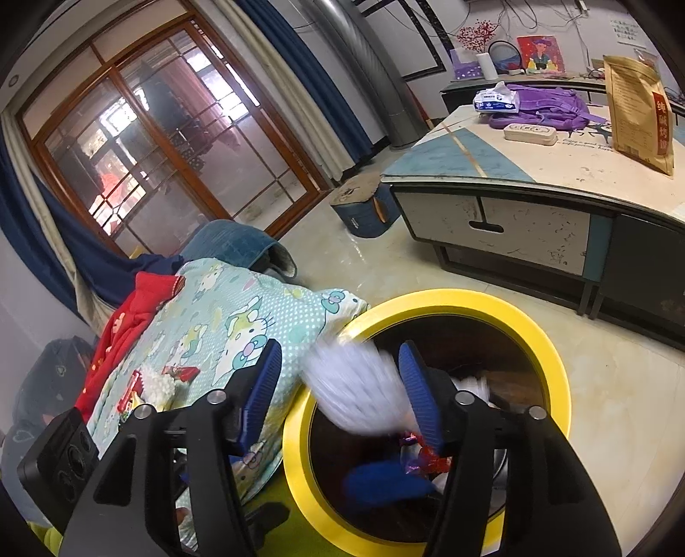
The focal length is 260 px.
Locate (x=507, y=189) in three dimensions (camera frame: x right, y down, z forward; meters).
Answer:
(0.363, -0.200, 0.464)

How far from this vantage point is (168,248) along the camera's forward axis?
1659 millimetres

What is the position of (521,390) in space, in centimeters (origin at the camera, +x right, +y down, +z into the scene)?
(17.7, 10.7, 19.7)

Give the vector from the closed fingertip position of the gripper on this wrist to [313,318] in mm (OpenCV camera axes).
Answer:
(-30, 3, 143)

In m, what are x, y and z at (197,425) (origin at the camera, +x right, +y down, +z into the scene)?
(-0.042, 0.042, 0.060)

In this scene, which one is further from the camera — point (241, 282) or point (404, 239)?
point (404, 239)

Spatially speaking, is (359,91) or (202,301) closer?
(202,301)

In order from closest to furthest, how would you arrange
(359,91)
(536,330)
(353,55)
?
(536,330)
(353,55)
(359,91)

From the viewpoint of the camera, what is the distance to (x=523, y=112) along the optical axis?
53.6 cm

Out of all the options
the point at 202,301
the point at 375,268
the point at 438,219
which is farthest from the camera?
the point at 375,268

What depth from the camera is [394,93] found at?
5.560ft

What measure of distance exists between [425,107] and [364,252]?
65.55 inches

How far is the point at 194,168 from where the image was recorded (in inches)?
63.85

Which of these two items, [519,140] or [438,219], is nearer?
[519,140]

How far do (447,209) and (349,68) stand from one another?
74.22 inches

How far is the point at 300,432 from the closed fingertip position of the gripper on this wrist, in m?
0.167

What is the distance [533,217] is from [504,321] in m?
0.423

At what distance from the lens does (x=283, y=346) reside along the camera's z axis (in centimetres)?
25.4

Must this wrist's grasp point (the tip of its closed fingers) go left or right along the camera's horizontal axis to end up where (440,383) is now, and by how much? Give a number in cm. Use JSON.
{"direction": "right", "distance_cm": 3.6}

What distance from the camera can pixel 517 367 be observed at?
203 mm

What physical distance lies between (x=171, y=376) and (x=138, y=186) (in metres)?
1.854

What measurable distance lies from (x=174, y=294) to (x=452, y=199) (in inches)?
30.65

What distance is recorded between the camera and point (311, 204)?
2184 millimetres

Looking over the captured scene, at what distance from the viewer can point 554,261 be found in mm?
495

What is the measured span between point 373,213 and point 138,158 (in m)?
1.720

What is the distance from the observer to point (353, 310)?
11.94 inches

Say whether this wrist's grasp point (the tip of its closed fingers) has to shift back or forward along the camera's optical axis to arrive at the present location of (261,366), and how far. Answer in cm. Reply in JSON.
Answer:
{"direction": "back", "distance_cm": 3.1}
